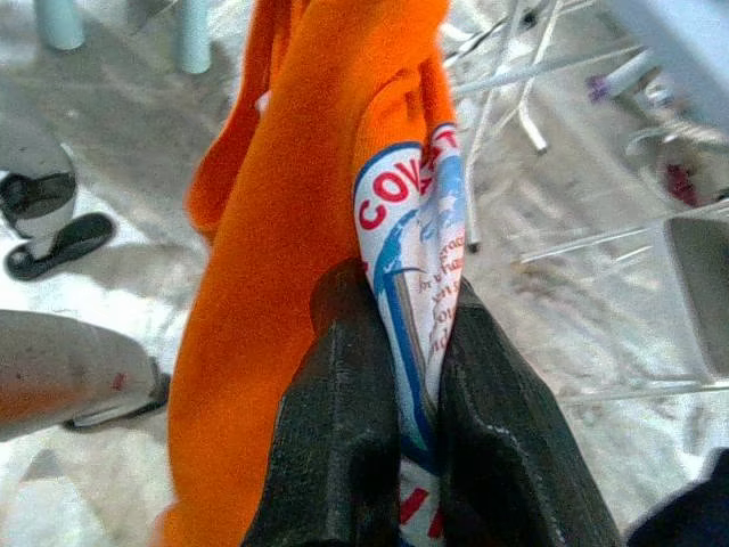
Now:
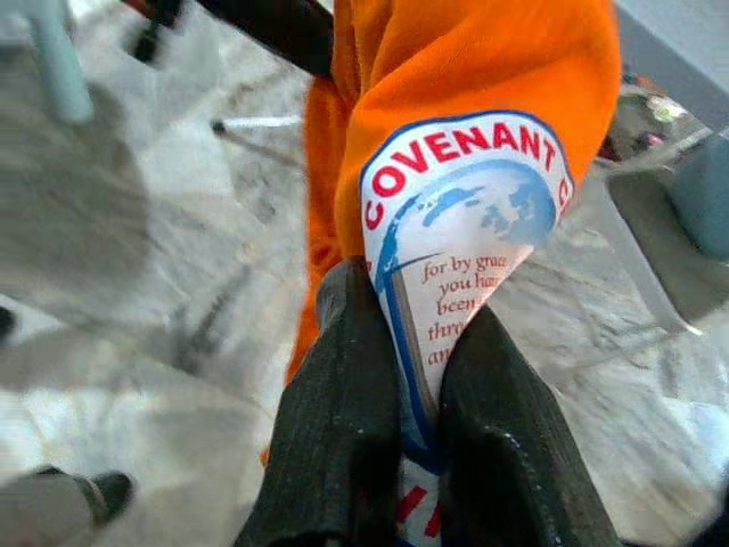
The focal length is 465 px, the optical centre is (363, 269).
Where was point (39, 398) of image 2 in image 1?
[119, 298]
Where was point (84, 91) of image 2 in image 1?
[207, 47]
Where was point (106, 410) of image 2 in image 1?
[168, 322]
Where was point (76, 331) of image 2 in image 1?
[158, 249]
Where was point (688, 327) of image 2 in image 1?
[718, 381]
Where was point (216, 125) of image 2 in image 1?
hidden
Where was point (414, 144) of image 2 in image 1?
moved
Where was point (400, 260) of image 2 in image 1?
moved
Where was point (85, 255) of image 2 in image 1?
[178, 188]
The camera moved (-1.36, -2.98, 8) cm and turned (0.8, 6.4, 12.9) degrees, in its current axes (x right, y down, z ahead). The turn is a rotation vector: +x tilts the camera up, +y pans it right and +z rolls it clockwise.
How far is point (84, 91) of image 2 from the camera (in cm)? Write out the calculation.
Match in image 1: (207, 47)
Lens distortion: small
Without the rotation = (207, 47) rotated by (-0.8, -6.4, -12.9) degrees = (100, 92)
Parallax in x = 100 − 84 = 16 px
Pixels from centre = 100 − 363 = -263 px
Depth = (focal length × move right − pixels from centre × move ahead) ÷ parallax = (465 × (-1.36) − (-263) × 8) ÷ 16 = (-632.4 − (-2104)) ÷ 16 = 1471.6 ÷ 16 = 92.0 cm
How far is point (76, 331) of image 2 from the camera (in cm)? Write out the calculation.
Match in image 1: (158, 249)
Lens distortion: small
Without the rotation = (158, 249) rotated by (-0.8, -6.4, -12.9) degrees = (94, 310)
Parallax in y = 310 − 331 = -21 px
Pixels from centre = 310 − 269 = 41 px
Depth = (focal length × move down − pixels from centre × move ahead) ÷ parallax = (465 × (-2.98) − 41 × 8) ÷ (-21) = (-1385.7 − 328) ÷ (-21) = -1713.7 ÷ (-21) = 81.6 cm
